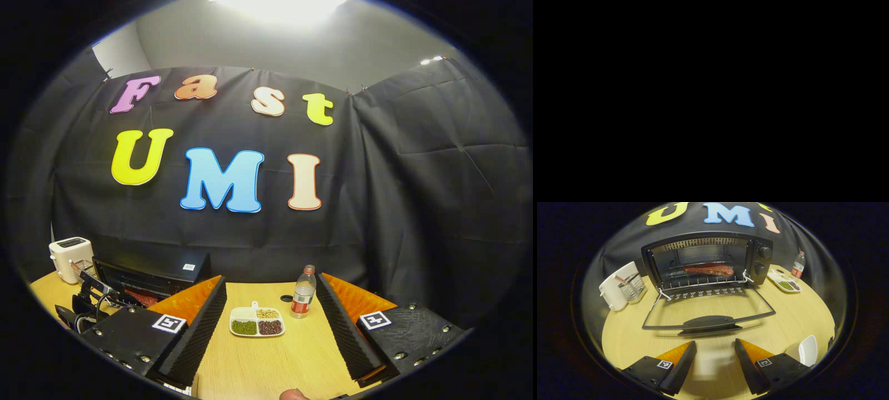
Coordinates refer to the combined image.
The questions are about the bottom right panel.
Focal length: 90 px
Length of the straight line joining pixel column 703, row 354 and pixel column 763, row 293?
[a] 5.0 in
[b] 23.7 in
[c] 10.9 in
[d] 2.3 in
-> [c] 10.9 in
Check whether the distance from the camera to pixel column 721, row 340 is below 10 in.
[a] No
[b] Yes
-> [b] Yes
From the camera, how far is pixel column 704, row 302?
[a] 2.0 in
[b] 21.0 in
[c] 4.4 in
[d] 9.6 in
-> [d] 9.6 in
Which has more distance from the camera: pixel column 738, row 355 or pixel column 663, row 348?
[a] pixel column 738, row 355
[b] pixel column 663, row 348
-> [b] pixel column 663, row 348
How far is pixel column 763, row 293 beyond pixel column 703, row 354 as seen from the camera?
[a] 5.1 in
[b] 7.5 in
-> [a] 5.1 in
